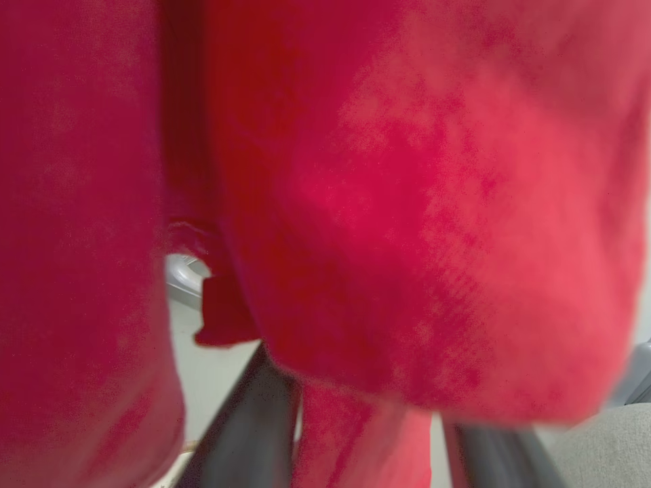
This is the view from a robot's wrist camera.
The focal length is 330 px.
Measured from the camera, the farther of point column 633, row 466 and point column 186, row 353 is point column 186, row 353.
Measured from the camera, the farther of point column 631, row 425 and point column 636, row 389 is point column 636, row 389.
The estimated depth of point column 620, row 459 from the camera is 274 millimeters.
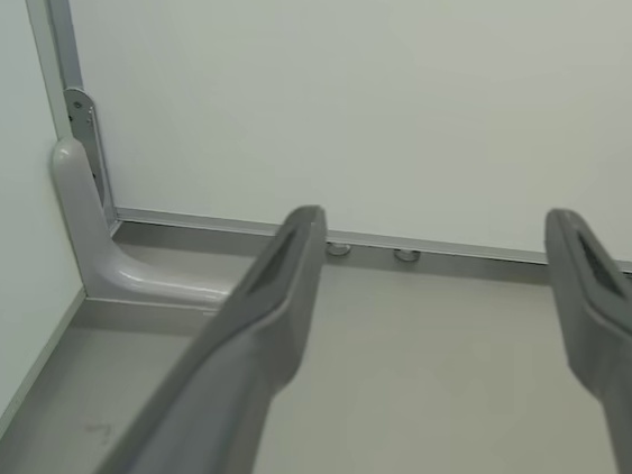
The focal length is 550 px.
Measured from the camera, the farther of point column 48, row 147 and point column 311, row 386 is point column 311, row 386.
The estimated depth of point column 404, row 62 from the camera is 565 millimeters.
